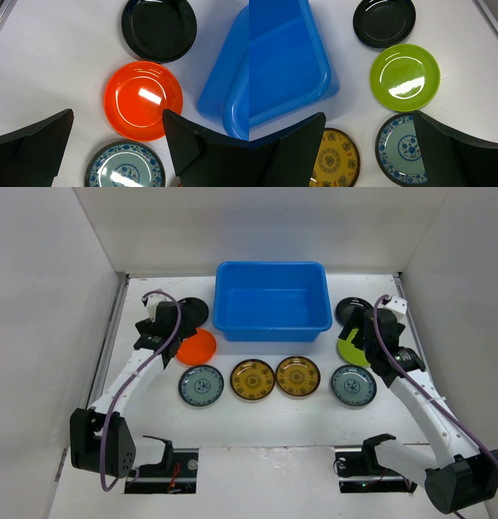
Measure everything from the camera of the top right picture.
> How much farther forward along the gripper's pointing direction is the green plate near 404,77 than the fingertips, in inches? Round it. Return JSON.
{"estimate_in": 7}
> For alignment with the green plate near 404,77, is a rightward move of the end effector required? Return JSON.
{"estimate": true}
